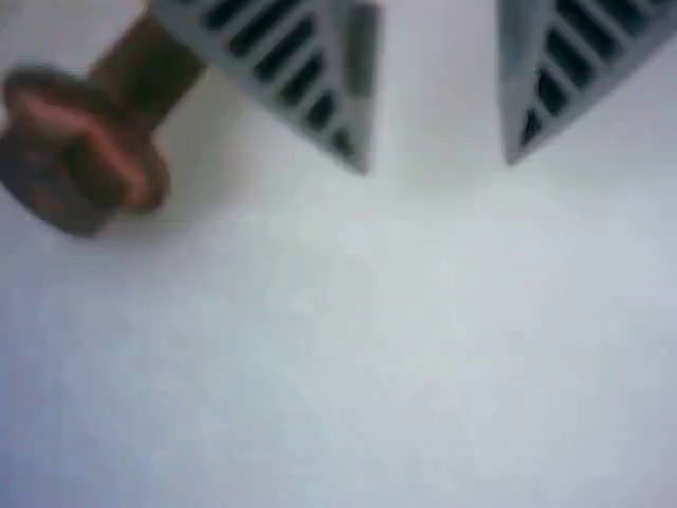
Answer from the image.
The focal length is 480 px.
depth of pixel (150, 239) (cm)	15.0
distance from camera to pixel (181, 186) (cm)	14.3
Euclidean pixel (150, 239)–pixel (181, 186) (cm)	2.1
